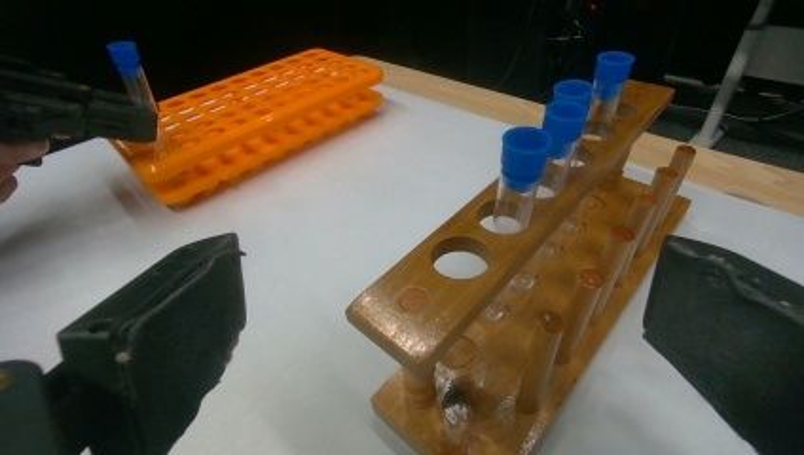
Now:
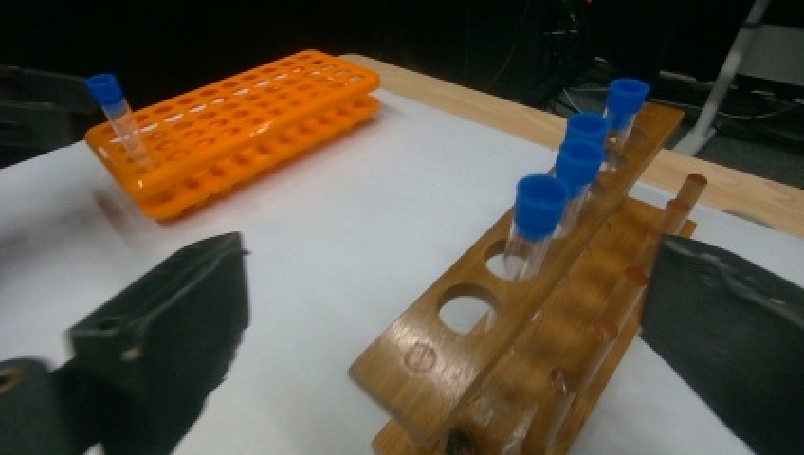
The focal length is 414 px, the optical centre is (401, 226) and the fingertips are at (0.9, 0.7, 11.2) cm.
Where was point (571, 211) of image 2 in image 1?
[558, 173]
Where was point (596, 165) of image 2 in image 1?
[580, 122]
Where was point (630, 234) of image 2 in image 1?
[625, 210]
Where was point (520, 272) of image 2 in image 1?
[510, 228]
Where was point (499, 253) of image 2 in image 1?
[490, 214]
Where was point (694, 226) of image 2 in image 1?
[689, 203]
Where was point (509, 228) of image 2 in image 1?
[497, 188]
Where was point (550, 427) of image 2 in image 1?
[541, 373]
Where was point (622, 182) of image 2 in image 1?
[611, 150]
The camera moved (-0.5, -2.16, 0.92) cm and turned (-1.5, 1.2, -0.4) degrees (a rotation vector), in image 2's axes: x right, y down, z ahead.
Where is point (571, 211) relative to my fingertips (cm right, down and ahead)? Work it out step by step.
Match in image 1: (558, 173)
Lens distortion: small
With the camera's turn undone = (558, 173) rotated by (1.5, -1.2, 0.4) degrees = (549, 163)
Parallax in y = 163 - 211 = -48 px
Pixels from centre = 163 - 226 = -63 px
Depth = (focal length * move down - pixels from centre * move ahead) / parallax = (414 * (-2.16) - (-63) * 0.92) / (-48) = (-894.24 - (-57.96)) / (-48) = -836.28 / (-48) = 17.4 cm
Right of the camera = (x - centre x) * depth / focal length = (571 - 401) * 17.4 / 414 = 7.1 cm
Down from the camera = (y - centre y) * depth / focal length = (211 - 226) * 17.4 / 414 = -0.6 cm
From the fingertips = (right, down, depth) - fingertips = (7.1, -0.6, 17.4) - (0.9, 0.7, 11.2) = (6.2, -1.3, 6.2) cm
Between the fingers? no
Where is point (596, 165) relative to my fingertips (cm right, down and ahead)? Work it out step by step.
Match in image 1: (580, 122)
Lens distortion: small
With the camera's turn undone = (580, 122) rotated by (1.5, -1.2, 0.4) degrees = (572, 113)
Parallax in y = 113 - 165 = -52 px
Pixels from centre = 113 - 226 = -113 px
Depth = (focal length * move down - pixels from centre * move ahead) / parallax = (414 * (-2.16) - (-113) * 0.92) / (-52) = (-894.24 - (-103.96)) / (-52) = -790.28 / (-52) = 15.2 cm
Right of the camera = (x - centre x) * depth / focal length = (596 - 401) * 15.2 / 414 = 7.2 cm
Down from the camera = (y - centre y) * depth / focal length = (165 - 226) * 15.2 / 414 = -2.2 cm
From the fingertips = (right, down, depth) - fingertips = (7.2, -2.2, 15.2) - (0.9, 0.7, 11.2) = (6.3, -2.9, 4.0) cm
Between the fingers? no
